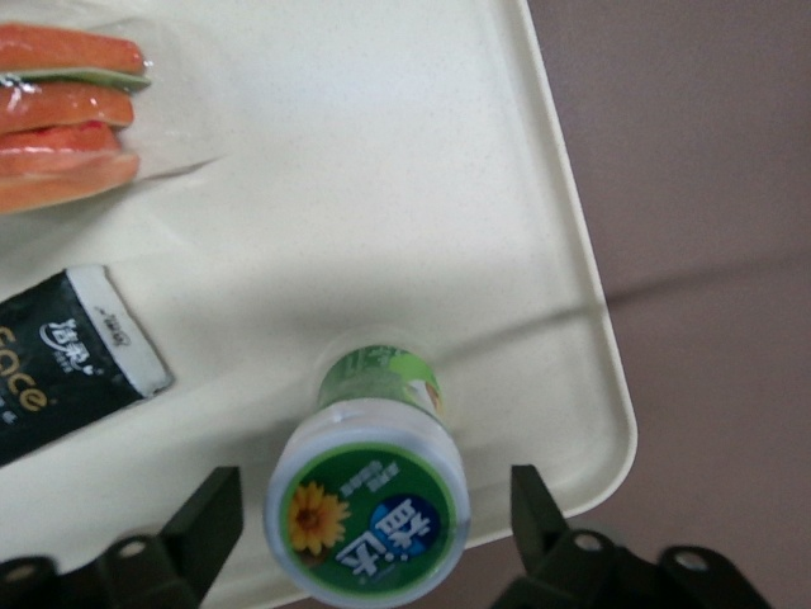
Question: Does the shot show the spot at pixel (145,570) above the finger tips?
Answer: No.

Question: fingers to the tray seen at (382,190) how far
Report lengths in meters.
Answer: About 0.104 m straight-line.

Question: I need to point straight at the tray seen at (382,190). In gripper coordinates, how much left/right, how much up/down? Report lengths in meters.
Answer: You'd move 0.002 m to the left and 0.092 m up.

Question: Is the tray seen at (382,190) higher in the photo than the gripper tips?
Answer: Yes.

